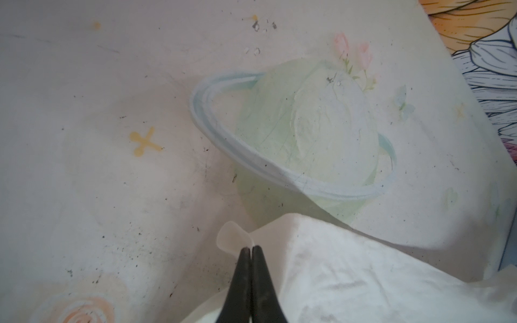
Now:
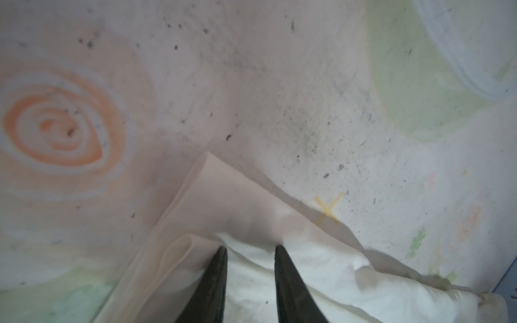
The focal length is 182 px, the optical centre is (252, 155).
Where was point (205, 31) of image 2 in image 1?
[150, 253]
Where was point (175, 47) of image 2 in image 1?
[136, 266]
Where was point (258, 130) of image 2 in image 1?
[188, 285]
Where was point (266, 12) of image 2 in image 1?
[181, 231]
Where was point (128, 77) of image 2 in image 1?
[114, 288]
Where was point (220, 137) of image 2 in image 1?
[165, 297]
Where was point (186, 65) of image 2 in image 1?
[142, 271]
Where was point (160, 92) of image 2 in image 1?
[130, 288]
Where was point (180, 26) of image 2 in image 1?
[137, 256]
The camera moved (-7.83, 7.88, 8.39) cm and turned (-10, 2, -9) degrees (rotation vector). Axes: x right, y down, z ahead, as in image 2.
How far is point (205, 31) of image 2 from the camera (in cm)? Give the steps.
Same point in image 1: (150, 253)
Lens distortion: small, but non-square pixels can throw off triangulation
Estimated depth ≈ 7.0 cm
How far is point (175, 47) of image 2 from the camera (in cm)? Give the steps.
Same point in image 1: (136, 266)
Lens distortion: small, but non-square pixels can throw off triangulation
Estimated depth ≈ 6.8 cm
